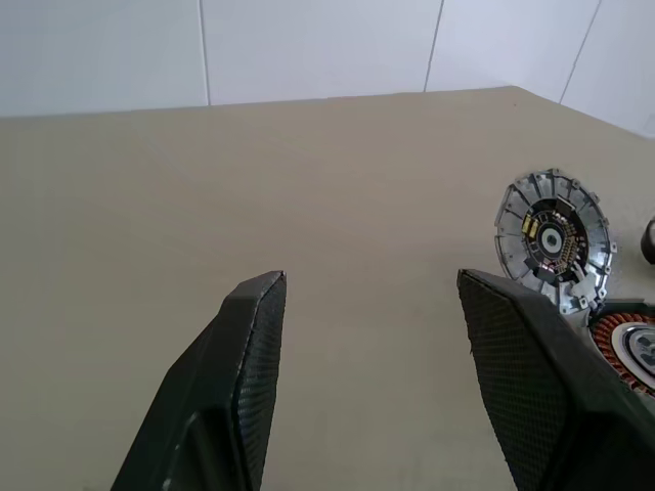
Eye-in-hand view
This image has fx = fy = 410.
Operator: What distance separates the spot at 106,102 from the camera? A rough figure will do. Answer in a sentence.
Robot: I'd estimate 52 centimetres.
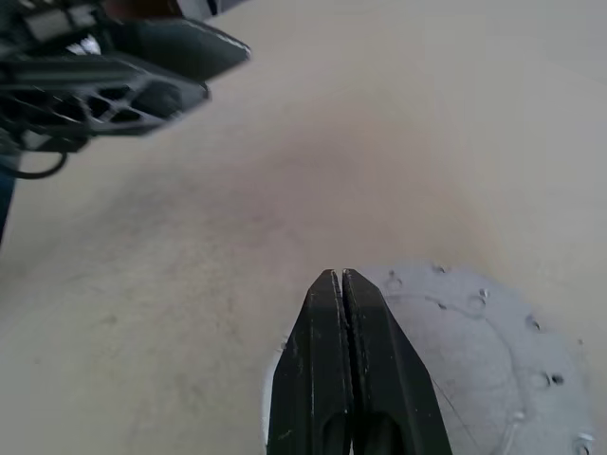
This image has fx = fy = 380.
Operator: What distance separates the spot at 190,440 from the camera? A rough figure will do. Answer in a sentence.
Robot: I'd estimate 15 centimetres.
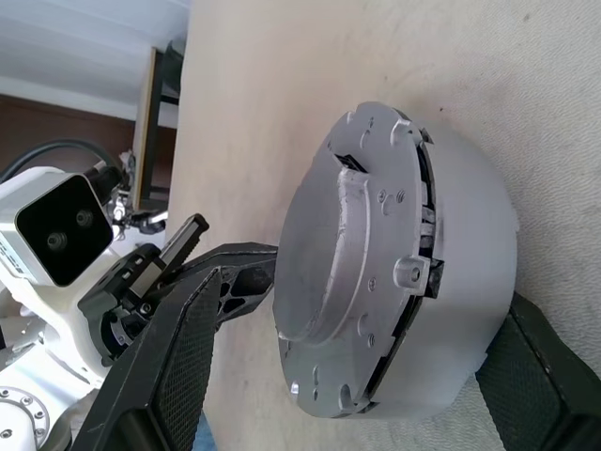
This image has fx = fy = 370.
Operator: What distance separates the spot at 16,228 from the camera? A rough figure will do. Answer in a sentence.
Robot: I'd estimate 14 centimetres.
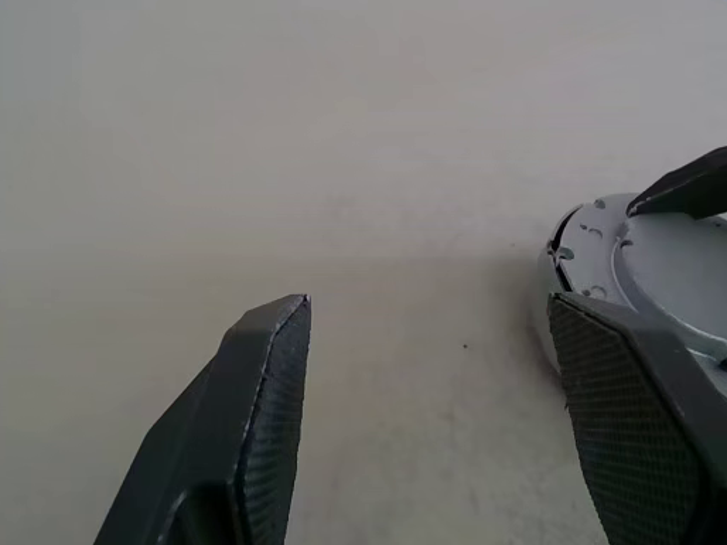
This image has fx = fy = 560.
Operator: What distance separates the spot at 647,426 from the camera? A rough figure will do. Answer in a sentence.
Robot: I'd estimate 7 centimetres.
